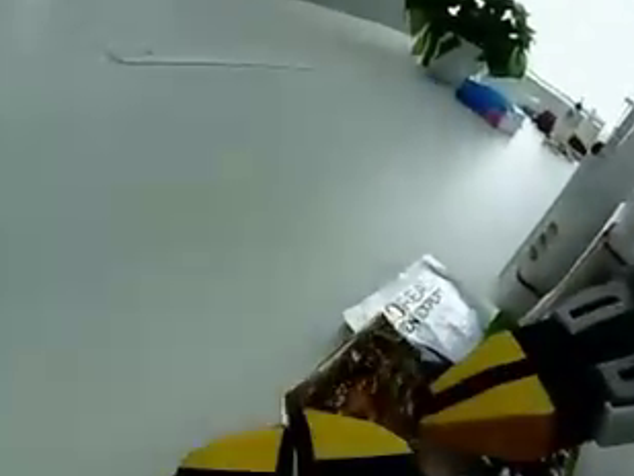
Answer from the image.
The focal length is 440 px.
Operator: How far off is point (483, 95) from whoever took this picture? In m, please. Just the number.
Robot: 0.848
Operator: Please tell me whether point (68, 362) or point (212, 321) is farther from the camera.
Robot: point (212, 321)
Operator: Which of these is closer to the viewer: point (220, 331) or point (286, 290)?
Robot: point (220, 331)
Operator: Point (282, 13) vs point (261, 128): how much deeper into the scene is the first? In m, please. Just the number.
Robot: 0.520
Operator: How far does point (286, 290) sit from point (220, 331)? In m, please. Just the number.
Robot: 0.046
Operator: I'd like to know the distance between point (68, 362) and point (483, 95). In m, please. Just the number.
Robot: 0.912
